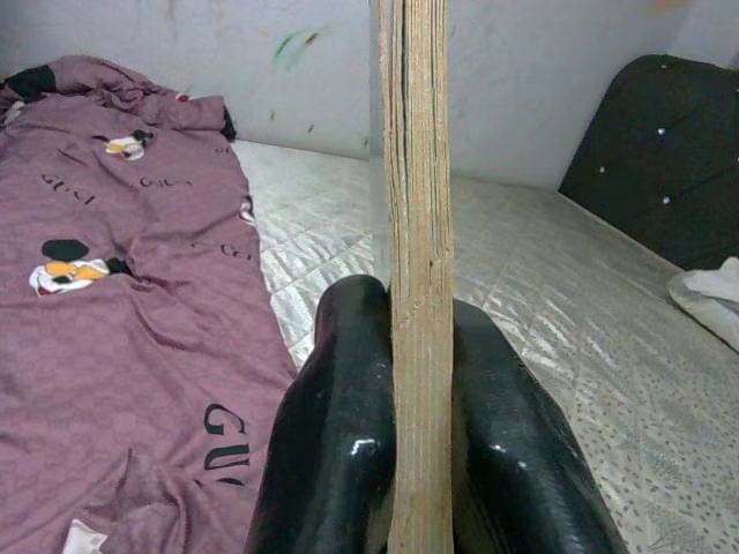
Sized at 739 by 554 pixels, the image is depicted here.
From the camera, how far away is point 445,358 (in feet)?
0.223

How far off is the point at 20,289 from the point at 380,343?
0.665m

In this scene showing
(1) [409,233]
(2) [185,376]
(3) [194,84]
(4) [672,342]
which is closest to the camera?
(1) [409,233]

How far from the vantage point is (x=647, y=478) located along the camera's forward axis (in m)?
0.610

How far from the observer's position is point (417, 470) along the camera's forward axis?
0.065m

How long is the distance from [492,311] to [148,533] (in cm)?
68.7

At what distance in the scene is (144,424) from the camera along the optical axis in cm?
44.8

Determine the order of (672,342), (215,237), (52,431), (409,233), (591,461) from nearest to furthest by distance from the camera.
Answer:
(409,233) → (52,431) → (591,461) → (215,237) → (672,342)

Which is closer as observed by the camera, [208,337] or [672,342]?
[208,337]

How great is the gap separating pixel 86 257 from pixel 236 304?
232mm

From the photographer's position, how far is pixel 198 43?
3.921 ft

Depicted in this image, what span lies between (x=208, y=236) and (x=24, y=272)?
25.7 centimetres

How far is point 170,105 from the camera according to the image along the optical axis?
3.795 ft

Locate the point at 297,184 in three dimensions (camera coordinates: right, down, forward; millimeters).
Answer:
(-197, -230, 1166)

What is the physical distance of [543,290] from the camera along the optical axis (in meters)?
1.036

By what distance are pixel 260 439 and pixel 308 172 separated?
3.010ft

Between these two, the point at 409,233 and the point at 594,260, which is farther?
the point at 594,260

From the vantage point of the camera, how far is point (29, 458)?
0.391 meters

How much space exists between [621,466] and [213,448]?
51.7 cm

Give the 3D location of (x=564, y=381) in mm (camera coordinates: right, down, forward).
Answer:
(300, 168, 747)

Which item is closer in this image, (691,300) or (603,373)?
(603,373)

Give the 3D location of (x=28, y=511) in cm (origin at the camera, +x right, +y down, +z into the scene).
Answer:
(-26.7, 18.0, 35.6)

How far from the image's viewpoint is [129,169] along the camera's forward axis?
88.9cm
